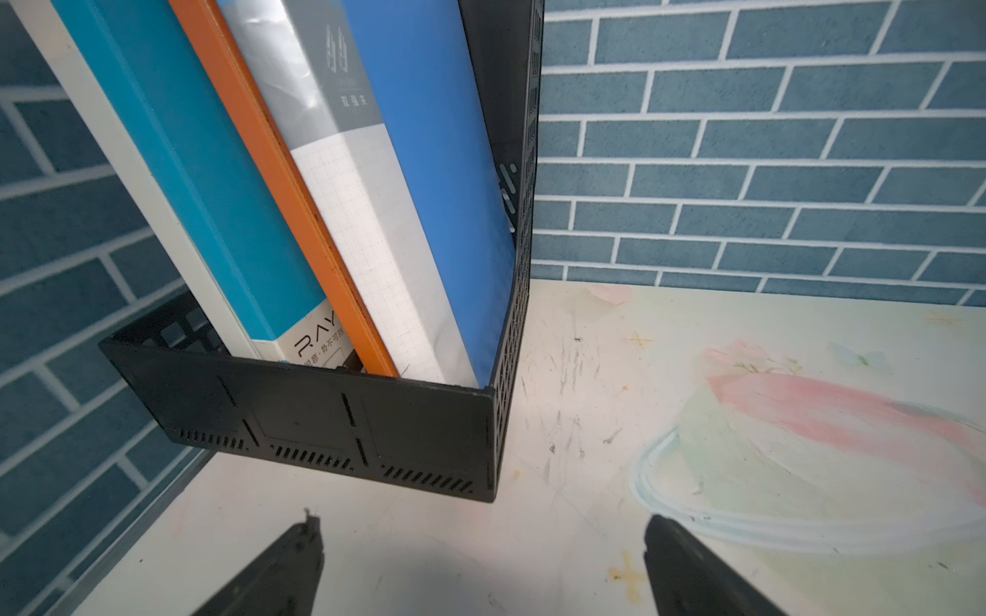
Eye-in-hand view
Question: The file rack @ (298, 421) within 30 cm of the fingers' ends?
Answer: Yes

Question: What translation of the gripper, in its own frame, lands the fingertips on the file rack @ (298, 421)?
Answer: 11.9 cm left / 6.4 cm down / 11.1 cm forward

